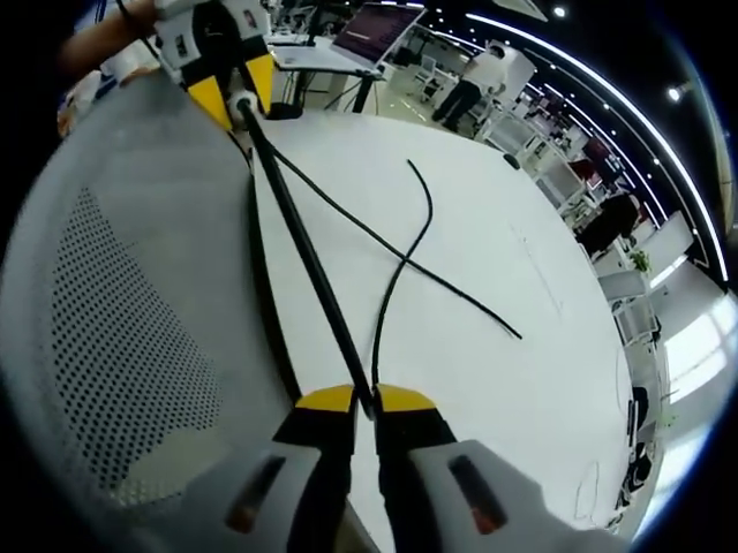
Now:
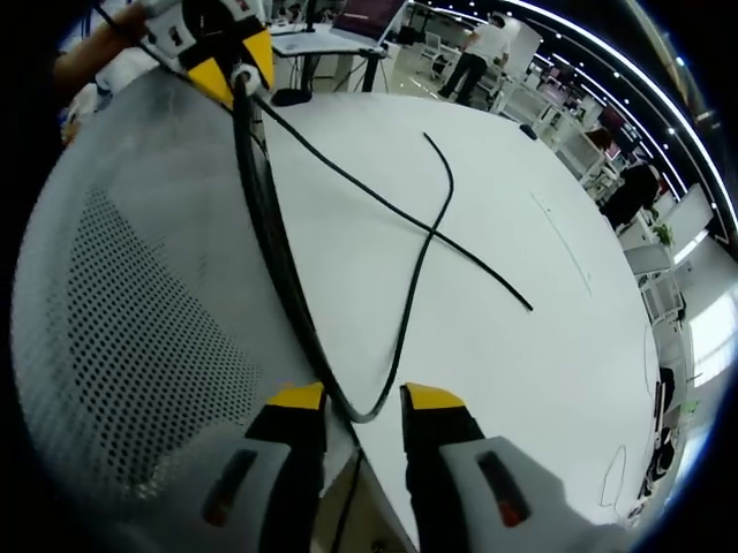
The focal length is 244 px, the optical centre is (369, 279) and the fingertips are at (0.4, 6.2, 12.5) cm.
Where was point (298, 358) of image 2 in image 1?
[269, 372]
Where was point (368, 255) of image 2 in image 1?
[340, 277]
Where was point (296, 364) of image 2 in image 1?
[267, 378]
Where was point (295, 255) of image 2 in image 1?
[270, 272]
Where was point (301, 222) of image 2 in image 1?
[278, 241]
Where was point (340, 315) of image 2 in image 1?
[310, 334]
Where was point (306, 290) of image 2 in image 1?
[277, 309]
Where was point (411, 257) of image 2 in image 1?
[382, 282]
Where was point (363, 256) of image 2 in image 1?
[336, 278]
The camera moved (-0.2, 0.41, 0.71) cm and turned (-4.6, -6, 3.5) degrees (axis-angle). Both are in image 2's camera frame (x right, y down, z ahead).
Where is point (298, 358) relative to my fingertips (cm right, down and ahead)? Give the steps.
In image 1: (269, 372)
Lens distortion: too large to triangulate
Depth ≈ 21.8 cm
Right of the camera ≈ -6.8 cm
Down from the camera ≈ 7.6 cm
Offset = (right, down, depth) − fingertips = (-6.8, 7.6, 21.8) − (0.4, 6.2, 12.5) = (-7.2, 1.4, 9.3) cm
Between the fingers? no
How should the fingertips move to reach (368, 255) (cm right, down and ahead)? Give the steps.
In image 1: (340, 277)
Lens distortion: small
With the camera's turn undone = (340, 277) rotated by (4.6, 6, -3.5) degrees = (365, 258)
Parallax in x = 365 − 368 = -3 px, too small to triangulate
Depth ≈ 30.0 cm
Right of the camera = (x − centre x) × depth / focal length = (368 − 369) × 30.0 / 244 = -0.1 cm
Down from the camera = (y − centre y) × depth / focal length = (255 − 279) × 30.0 / 244 = -3.0 cm
Offset = (right, down, depth) − fingertips = (-0.1, -3.0, 30.0) − (0.4, 6.2, 12.5) = (-0.5, -9.2, 17.5) cm
Between the fingers? no
